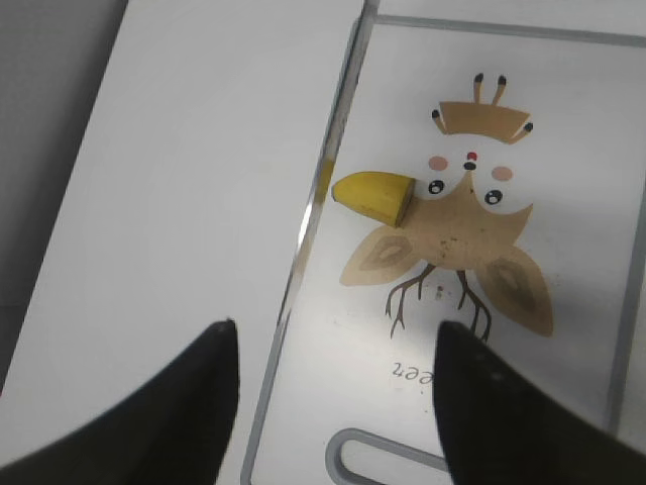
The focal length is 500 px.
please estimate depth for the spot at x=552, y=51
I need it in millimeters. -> approximately 347 mm
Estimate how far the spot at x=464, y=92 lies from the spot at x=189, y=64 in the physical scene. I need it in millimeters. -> approximately 231 mm
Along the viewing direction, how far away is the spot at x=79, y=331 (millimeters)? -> approximately 414 mm
